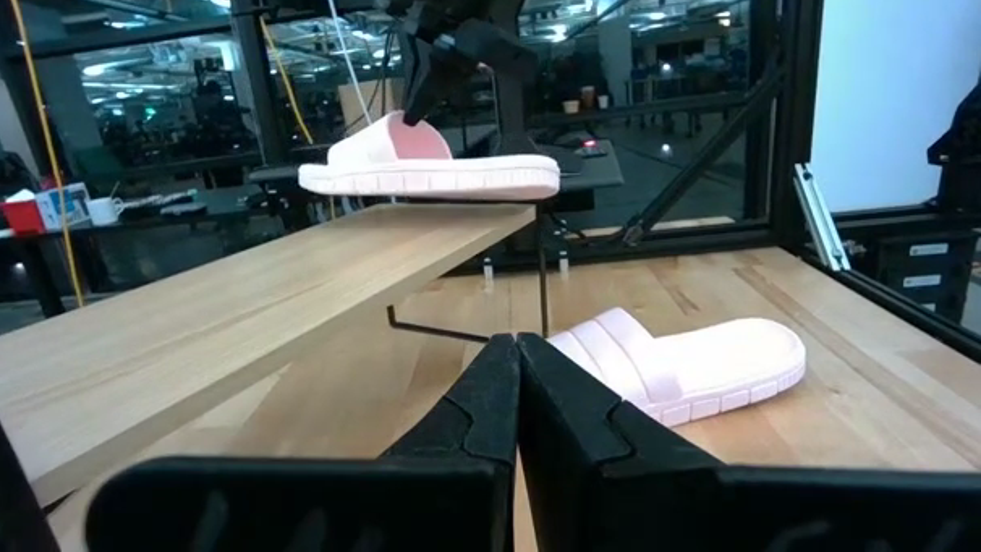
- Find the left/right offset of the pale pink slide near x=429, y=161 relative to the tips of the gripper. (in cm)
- Left by 4.4 cm.
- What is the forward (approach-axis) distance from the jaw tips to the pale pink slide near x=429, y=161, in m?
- 0.357 m.
